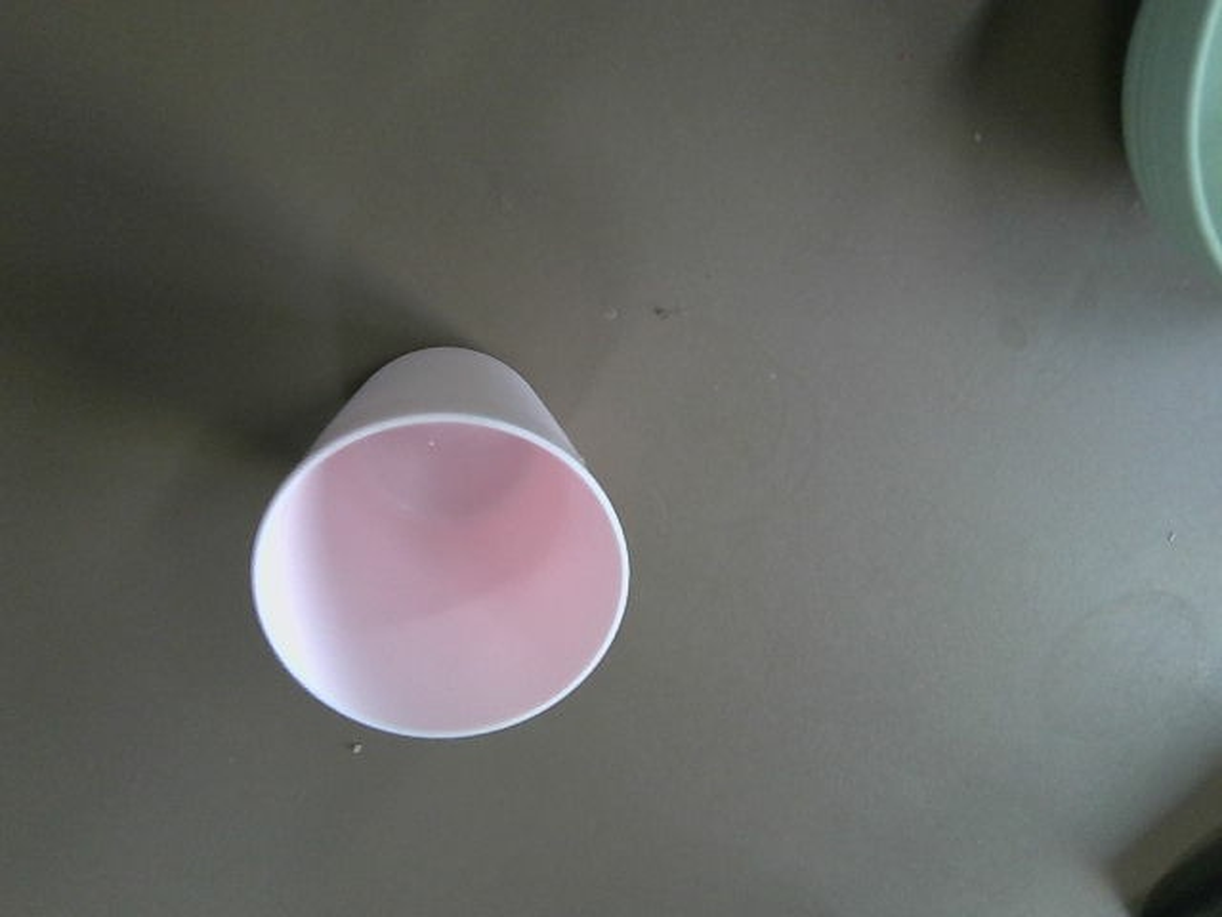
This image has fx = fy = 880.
Using only one horizontal arrow key, which one, left or right, walks a crosshair from the mint green cup at (1173, 65) onto the pink cup at (440, 564)?
left
From the camera's view, which of the two is not the rightmost: the mint green cup at (1173, 65) or the pink cup at (440, 564)?
the pink cup
